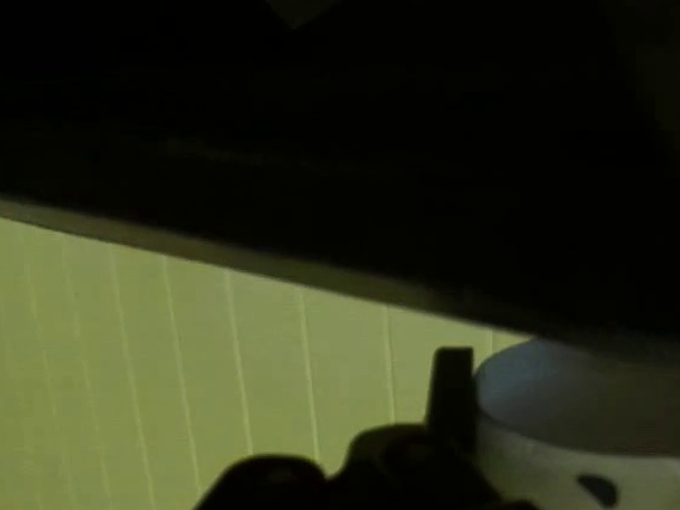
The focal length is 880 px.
Of the surface at 177,239 and the surface at 589,327, which has the smaller depth?
1. the surface at 589,327
2. the surface at 177,239
1. the surface at 589,327
Please give distance of the surface at 78,454 from the surface at 589,327.
1. 3668 mm
2. 1828 mm
3. 454 mm
4. 911 mm
4. 911 mm
Which is the closer of the two, the surface at 136,295 or the surface at 590,479?
1. the surface at 590,479
2. the surface at 136,295
1. the surface at 590,479
From where the camera stands, is the surface at 636,415 or the surface at 427,265 closer?
1. the surface at 427,265
2. the surface at 636,415
1. the surface at 427,265
what is distance between the surface at 136,295 and the surface at 590,479
1. 407 mm
2. 244 mm
3. 680 mm
3. 680 mm
So how far is the surface at 427,265 from the surface at 177,239?
1. 35 mm
2. 50 mm
2. 50 mm
What depth does the camera see the surface at 78,454 at?
1. 1385 mm
2. 928 mm
3. 622 mm
2. 928 mm
